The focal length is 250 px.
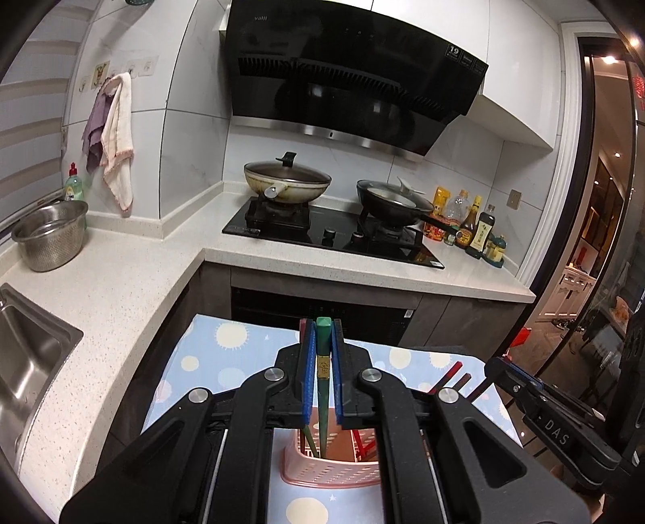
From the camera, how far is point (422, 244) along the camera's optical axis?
97.0 cm

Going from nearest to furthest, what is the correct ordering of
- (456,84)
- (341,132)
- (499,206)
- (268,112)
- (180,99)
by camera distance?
(180,99) → (456,84) → (268,112) → (341,132) → (499,206)

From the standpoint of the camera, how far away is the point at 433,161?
3.598 ft

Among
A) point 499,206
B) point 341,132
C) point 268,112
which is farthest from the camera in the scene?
point 499,206

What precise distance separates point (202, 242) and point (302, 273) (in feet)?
0.960

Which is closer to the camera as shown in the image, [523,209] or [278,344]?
[278,344]

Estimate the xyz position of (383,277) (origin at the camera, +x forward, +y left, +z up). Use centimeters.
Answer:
(68.4, -17.1, -4.6)

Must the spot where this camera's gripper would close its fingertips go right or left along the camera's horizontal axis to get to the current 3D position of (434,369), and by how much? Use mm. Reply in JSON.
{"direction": "right", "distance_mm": 243}

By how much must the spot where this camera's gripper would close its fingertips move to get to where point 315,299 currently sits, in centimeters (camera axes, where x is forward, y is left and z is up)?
(58.6, 2.1, -7.5)

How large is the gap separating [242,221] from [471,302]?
85.7 cm

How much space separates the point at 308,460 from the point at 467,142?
143.1 centimetres

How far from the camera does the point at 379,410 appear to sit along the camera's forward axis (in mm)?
65

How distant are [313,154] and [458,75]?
72.2cm

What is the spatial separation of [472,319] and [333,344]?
0.948 m

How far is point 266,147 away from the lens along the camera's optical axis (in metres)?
1.028

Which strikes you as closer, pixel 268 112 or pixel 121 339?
pixel 121 339

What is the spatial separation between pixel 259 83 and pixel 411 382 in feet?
3.508

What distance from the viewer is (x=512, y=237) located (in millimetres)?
990

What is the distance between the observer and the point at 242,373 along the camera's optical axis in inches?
14.64

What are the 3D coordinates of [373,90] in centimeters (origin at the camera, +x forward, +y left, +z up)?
(75.9, -18.8, 64.1)

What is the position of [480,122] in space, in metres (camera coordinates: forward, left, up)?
(0.937, -0.812, 0.717)

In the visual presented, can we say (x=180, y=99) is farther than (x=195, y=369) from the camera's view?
Yes

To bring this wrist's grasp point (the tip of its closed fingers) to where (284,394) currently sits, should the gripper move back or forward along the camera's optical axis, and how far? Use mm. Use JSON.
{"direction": "back", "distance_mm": 56}

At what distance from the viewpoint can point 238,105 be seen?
0.842 meters

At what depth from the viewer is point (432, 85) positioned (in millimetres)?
631

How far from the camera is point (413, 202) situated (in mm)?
849

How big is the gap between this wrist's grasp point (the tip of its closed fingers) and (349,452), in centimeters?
21.6
